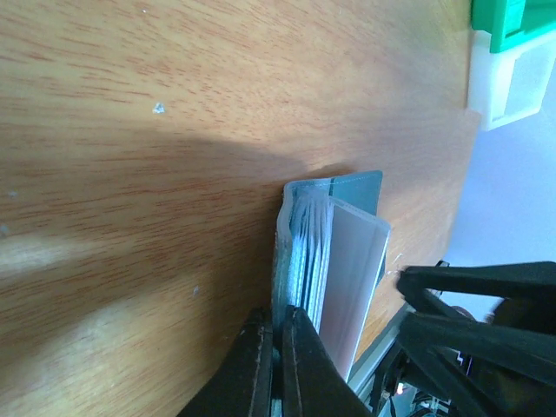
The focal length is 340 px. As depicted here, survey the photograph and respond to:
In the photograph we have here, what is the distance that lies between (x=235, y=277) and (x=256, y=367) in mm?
72

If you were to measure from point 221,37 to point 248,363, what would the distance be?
88 mm

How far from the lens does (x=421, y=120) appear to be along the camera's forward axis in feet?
0.959

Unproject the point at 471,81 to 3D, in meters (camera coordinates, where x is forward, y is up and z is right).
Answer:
(0.411, 0.152, 0.239)

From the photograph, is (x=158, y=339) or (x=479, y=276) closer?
(x=158, y=339)

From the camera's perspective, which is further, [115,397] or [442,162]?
[442,162]

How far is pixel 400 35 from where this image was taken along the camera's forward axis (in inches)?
8.28

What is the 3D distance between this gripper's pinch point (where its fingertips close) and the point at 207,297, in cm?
3.7

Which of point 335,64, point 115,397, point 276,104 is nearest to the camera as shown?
point 115,397

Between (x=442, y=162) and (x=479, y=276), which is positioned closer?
(x=479, y=276)

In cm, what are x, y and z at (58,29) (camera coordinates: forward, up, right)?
(6.7, 3.5, -4.3)

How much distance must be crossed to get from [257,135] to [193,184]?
0.108 ft

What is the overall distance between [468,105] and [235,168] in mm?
439

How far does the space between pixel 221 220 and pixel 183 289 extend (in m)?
0.026

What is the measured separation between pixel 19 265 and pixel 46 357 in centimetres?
2.5

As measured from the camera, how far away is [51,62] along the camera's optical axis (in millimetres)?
68

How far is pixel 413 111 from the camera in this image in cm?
26.6

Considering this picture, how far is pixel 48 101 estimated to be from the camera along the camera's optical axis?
0.069 m

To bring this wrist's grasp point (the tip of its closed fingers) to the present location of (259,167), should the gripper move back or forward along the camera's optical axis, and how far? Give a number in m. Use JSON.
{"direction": "forward", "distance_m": 0.034}

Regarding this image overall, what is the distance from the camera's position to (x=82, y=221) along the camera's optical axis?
0.262 ft

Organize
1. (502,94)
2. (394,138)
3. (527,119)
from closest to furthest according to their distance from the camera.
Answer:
1. (394,138)
2. (502,94)
3. (527,119)

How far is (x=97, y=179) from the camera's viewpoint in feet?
0.265

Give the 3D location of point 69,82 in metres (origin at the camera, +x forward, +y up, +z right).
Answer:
(0.071, 0.026, -0.043)

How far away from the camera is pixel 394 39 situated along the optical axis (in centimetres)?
20.5

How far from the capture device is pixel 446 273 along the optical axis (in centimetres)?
17.3

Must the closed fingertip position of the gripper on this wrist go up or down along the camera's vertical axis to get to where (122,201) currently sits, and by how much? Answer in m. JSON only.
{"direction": "up", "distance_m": 0.035}

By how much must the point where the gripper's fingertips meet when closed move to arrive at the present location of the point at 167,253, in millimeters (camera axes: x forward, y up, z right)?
(8, 19, -33)
